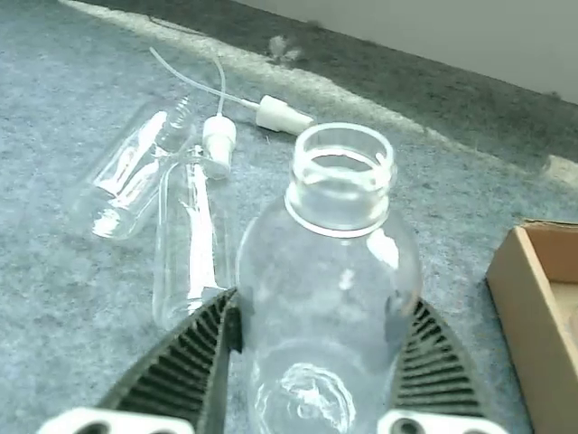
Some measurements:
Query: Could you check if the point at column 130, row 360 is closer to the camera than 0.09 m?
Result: No.
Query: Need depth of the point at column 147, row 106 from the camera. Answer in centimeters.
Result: ~31.7 cm.
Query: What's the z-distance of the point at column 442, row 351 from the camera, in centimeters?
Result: ~9.6 cm.
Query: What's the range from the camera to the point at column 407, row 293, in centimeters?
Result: ~10.9 cm.
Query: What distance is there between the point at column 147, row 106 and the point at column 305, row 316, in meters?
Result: ~0.266 m.
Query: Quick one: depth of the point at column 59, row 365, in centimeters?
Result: ~17.7 cm.
